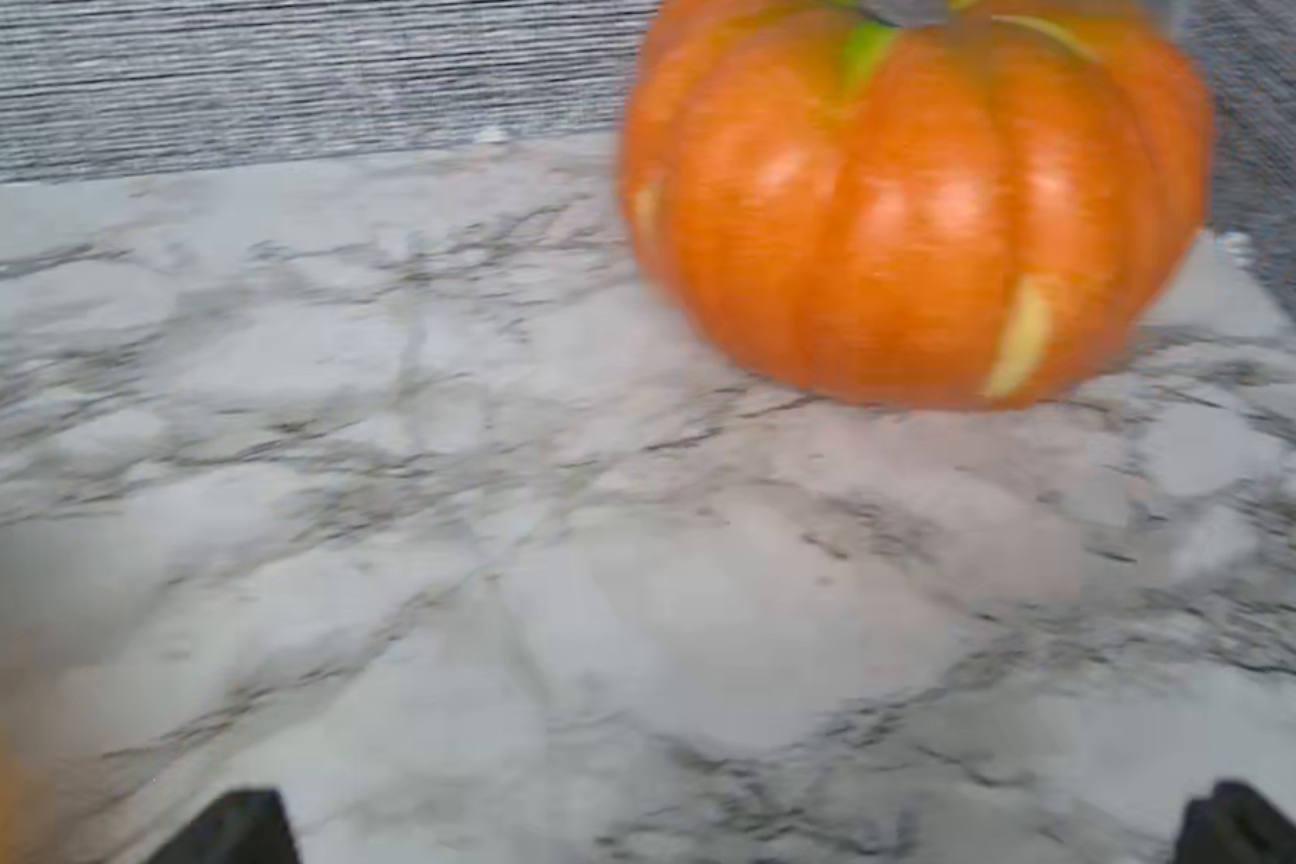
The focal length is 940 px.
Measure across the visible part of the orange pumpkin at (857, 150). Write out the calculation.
Physical size ≈ 20.1 cm
Endpoints: (636, 80), (1186, 254)
Size in pixels = √((1186 − 636)² + (254 − 80)²) = 577 px
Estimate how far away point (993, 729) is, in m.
0.286
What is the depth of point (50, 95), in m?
0.481
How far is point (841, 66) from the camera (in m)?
0.309
